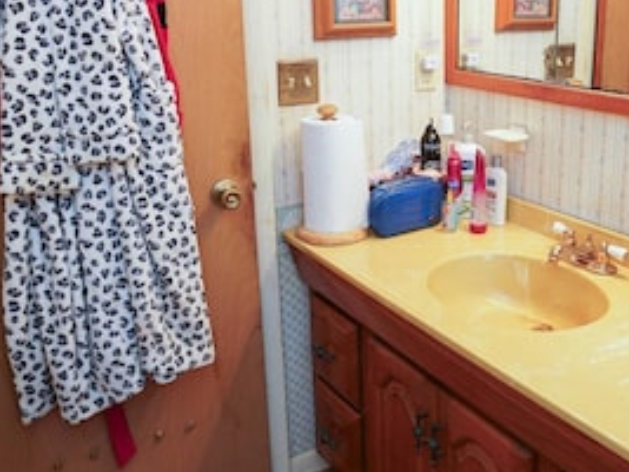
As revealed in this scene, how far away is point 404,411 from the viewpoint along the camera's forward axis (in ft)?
5.51

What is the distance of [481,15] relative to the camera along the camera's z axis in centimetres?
194

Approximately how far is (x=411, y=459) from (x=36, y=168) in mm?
1080

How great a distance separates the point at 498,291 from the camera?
181 centimetres

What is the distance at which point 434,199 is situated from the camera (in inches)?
77.1

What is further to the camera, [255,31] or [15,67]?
[255,31]

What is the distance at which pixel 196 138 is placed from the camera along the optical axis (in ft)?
5.90

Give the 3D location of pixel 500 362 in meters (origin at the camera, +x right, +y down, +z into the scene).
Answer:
(0.36, 0.24, 1.27)

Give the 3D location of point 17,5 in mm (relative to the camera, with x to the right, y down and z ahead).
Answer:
(-589, -475, 1486)

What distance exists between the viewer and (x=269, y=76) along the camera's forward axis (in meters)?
1.87

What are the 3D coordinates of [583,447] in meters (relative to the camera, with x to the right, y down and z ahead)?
(0.45, 0.36, 1.11)

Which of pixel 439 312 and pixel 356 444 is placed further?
pixel 356 444

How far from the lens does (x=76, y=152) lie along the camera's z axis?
1.58 metres

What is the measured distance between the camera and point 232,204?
187 centimetres

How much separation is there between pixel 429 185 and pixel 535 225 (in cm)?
33

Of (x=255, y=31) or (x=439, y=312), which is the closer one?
(x=439, y=312)

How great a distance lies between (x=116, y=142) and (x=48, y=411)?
700 mm

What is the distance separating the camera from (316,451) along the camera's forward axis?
2285 mm

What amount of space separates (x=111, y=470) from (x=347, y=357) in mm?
675

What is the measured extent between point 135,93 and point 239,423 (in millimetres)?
1007

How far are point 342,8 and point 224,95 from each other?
0.42m
